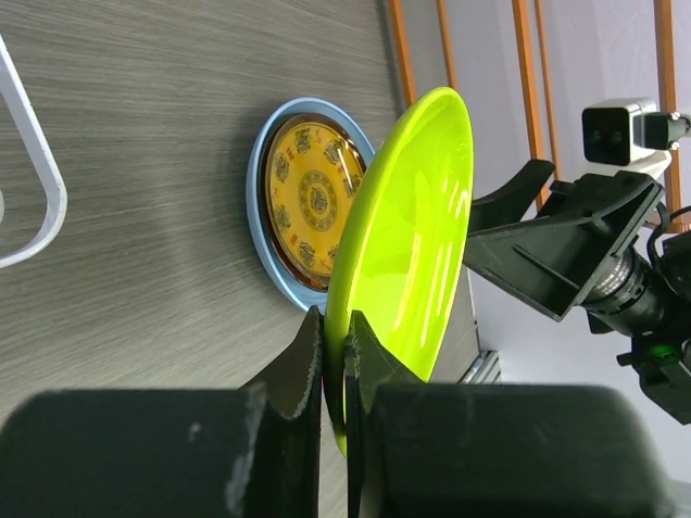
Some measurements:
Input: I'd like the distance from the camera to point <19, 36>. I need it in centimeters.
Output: Roughly 21.7 cm from the viewpoint.
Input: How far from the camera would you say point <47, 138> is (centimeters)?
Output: Point <47, 138> sits about 22.4 cm away.
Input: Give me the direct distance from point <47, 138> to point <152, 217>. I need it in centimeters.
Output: I get 6.9 cm.
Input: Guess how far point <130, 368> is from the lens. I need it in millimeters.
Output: 253 mm or so.
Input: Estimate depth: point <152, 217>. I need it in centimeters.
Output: It's 27.1 cm away.
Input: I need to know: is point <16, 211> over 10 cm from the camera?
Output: yes
